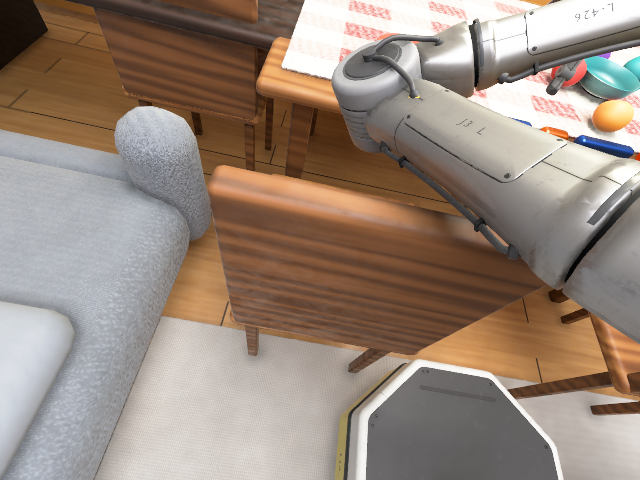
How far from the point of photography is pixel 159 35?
80.4cm

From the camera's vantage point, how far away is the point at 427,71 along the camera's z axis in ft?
1.146

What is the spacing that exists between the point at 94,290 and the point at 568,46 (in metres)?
0.941

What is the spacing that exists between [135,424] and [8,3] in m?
2.008

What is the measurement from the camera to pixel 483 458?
77.9 cm

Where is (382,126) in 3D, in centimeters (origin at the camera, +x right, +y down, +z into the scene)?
(6.7, -12.1, 33.9)

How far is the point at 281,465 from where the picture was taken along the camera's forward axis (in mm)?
914

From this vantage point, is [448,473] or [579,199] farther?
[448,473]

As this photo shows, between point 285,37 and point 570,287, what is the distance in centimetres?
78.5

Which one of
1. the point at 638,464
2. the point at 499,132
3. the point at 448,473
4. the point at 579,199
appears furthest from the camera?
the point at 638,464

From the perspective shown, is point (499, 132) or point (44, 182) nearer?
point (499, 132)

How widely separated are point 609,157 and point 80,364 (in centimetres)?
90.3

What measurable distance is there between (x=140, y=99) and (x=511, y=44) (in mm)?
1012

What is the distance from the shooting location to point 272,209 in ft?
1.040

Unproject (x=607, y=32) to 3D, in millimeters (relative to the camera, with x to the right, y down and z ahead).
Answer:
(279, -202, 309)

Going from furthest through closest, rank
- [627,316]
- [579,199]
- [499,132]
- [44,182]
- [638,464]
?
1. [638,464]
2. [44,182]
3. [499,132]
4. [579,199]
5. [627,316]

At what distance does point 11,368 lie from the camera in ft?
1.857

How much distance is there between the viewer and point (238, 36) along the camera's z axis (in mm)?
742

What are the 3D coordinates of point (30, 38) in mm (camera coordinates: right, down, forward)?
(-1512, -1052, 1662)

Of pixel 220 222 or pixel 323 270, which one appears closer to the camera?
pixel 220 222

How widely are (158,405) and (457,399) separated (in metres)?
0.848

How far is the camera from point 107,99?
1.568m

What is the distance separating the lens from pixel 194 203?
984mm
